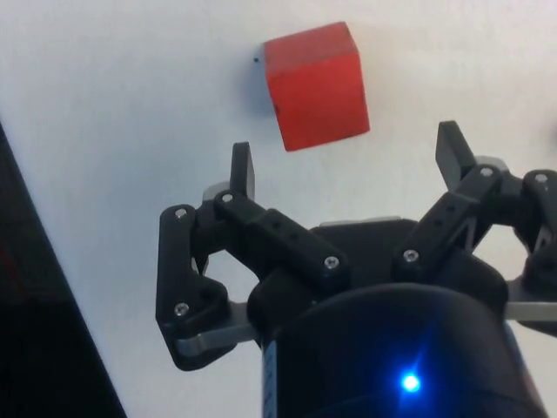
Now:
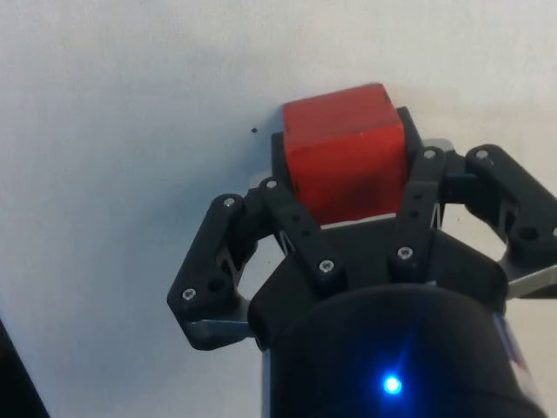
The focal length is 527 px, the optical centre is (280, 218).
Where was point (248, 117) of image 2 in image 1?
[247, 49]
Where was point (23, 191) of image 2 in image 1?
[65, 112]
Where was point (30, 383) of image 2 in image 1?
[68, 285]
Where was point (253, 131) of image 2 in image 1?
[255, 60]
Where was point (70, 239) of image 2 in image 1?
[104, 155]
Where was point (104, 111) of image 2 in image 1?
[132, 42]
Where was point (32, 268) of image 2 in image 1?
[72, 180]
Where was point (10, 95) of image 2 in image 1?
[56, 28]
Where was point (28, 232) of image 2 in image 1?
[69, 148]
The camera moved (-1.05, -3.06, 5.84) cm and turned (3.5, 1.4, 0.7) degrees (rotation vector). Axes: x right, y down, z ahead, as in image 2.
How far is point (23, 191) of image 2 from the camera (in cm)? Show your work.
In image 1: (65, 112)
Lens distortion: small
Corrected for the turn = (65, 112) rotated by (-3.5, -1.4, -0.7) degrees = (51, 147)
Shift in y = 147 - 191 = -44 px
Pixels from centre = 147 - 218 = -71 px
Depth = (focal length · move down - pixels from centre · move ahead) / shift = (527 · (-3.06) - (-71) · 5.84) / (-44) = (-1612.62 - (-414.64)) / (-44) = -1197.98 / (-44) = 27.2 cm
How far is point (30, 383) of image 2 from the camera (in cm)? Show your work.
In image 1: (68, 285)
Lens distortion: small
Corrected for the turn = (68, 285) rotated by (-3.5, -1.4, -0.7) degrees = (52, 322)
Shift in y = 322 - 383 = -61 px
Pixels from centre = 322 - 218 = 104 px
Depth = (focal length · move down - pixels from centre · move ahead) / shift = (527 · (-3.06) - 104 · 5.84) / (-61) = (-1612.62 - 607.36) / (-61) = -2219.98 / (-61) = 36.4 cm
